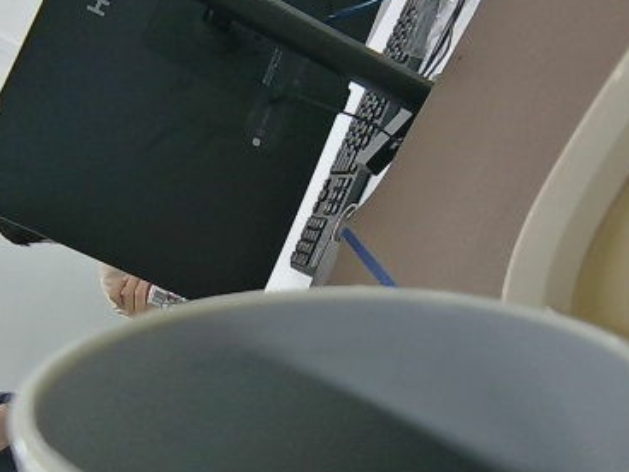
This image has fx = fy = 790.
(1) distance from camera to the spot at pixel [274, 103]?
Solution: The depth is 83.6 centimetres.
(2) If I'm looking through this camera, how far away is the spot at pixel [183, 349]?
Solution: Estimated at 12.7 centimetres.
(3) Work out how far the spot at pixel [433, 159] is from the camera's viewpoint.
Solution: About 65.5 centimetres from the camera.
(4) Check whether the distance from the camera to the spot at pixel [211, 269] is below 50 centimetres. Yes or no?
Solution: no
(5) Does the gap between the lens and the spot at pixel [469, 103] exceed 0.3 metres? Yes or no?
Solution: yes
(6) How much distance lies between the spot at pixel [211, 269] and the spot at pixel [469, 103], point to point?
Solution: approx 31.3 centimetres
